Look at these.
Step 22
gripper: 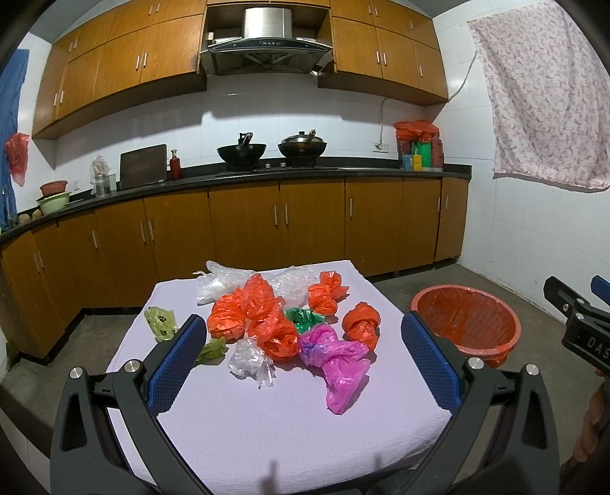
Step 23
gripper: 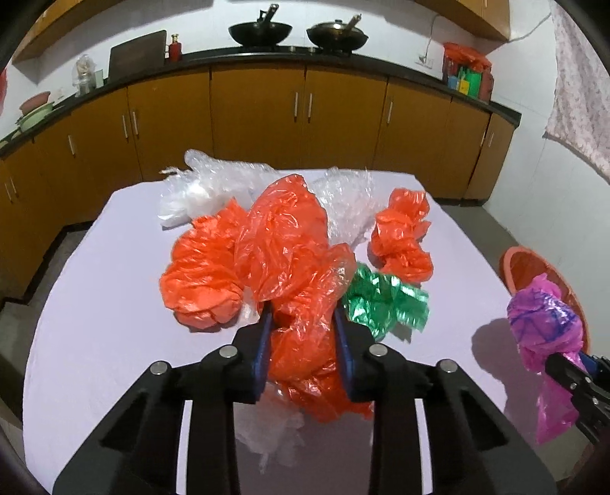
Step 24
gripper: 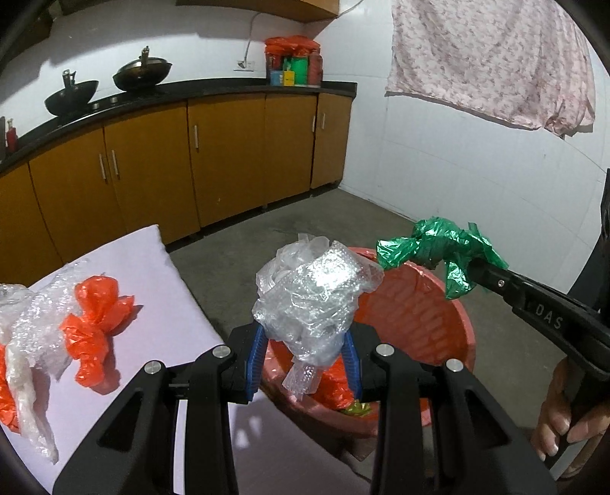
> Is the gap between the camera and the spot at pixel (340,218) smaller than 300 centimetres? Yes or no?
Yes
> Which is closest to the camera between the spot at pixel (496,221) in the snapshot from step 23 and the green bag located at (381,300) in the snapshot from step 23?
The green bag located at (381,300) in the snapshot from step 23
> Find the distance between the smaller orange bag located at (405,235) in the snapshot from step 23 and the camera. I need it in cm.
21.2 centimetres
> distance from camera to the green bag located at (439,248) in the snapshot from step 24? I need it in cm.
16.1 centimetres
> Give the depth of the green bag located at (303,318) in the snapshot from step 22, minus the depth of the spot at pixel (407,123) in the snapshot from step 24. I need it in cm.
-84.1 centimetres
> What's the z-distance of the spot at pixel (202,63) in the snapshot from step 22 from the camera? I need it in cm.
107.9 centimetres
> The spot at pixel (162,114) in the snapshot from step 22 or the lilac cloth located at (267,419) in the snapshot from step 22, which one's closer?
The lilac cloth located at (267,419) in the snapshot from step 22
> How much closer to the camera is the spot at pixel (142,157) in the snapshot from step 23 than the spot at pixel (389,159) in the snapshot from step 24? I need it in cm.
60.9 centimetres
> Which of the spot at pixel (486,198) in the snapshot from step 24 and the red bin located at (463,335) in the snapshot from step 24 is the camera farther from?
The spot at pixel (486,198) in the snapshot from step 24
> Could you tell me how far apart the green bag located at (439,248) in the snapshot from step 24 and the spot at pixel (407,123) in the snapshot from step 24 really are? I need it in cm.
143.1 centimetres
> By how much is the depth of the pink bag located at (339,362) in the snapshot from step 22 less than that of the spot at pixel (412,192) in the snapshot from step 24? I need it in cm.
113.3 centimetres
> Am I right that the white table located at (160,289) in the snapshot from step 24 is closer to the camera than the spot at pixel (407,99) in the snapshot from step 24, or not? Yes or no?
Yes
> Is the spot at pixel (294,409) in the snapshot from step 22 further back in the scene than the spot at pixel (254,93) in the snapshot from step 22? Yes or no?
No
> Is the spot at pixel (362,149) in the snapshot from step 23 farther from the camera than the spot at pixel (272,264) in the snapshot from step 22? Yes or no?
No
